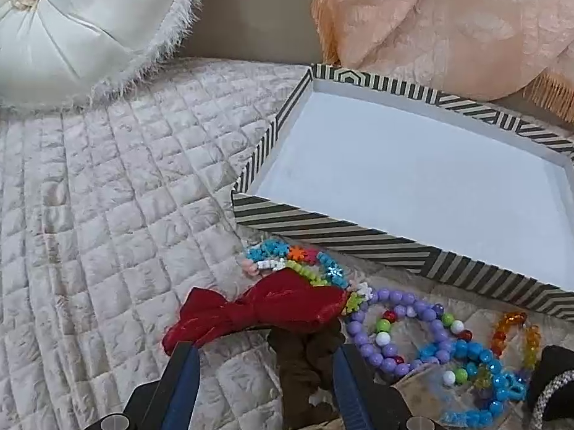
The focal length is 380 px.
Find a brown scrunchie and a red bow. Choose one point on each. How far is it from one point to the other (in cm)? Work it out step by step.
Brown scrunchie: at (301, 357), depth ≈ 21.4 cm
Red bow: at (285, 298), depth ≈ 22.0 cm
Difference in the image plane ≈ 3.5 cm
Depth difference = 22.0 − 21.4 = 0.6 cm
Straight-line distance = √(difference in the image plane² + depth difference²) = √(3.5² + 0.6²) = 3.6 cm
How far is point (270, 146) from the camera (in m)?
0.32
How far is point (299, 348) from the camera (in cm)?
21.5
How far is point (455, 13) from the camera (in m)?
0.35
